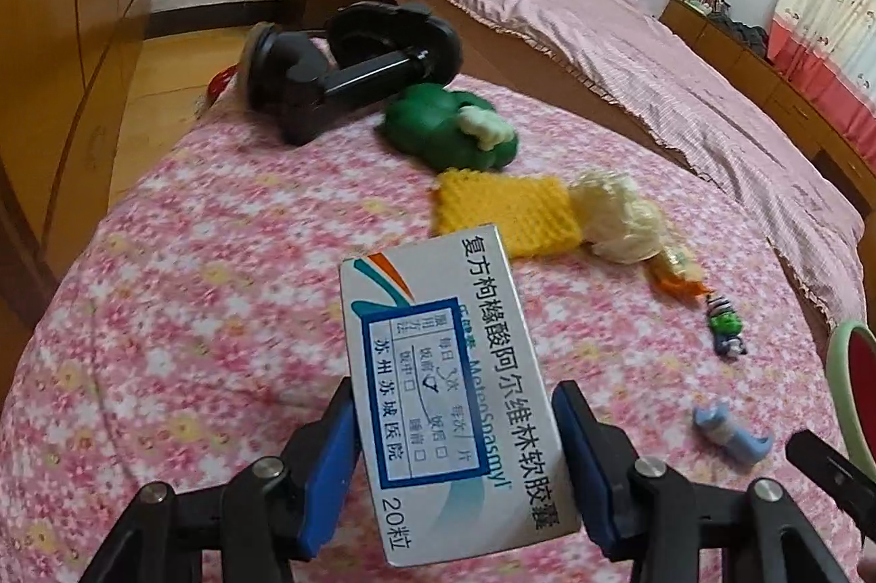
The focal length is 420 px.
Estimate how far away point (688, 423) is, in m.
0.199
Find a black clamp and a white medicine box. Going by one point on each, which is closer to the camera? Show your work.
Black clamp: at (334, 77), depth ≈ 22.4 cm
White medicine box: at (450, 401), depth ≈ 10.0 cm
Compare the depths: 10.0 < 22.4
Closer to the camera: white medicine box
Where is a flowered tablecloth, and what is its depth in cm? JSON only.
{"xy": [199, 347], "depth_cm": 14.1}
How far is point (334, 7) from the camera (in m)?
1.328
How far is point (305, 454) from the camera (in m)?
0.081
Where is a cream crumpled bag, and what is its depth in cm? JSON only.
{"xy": [619, 225], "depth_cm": 23.0}
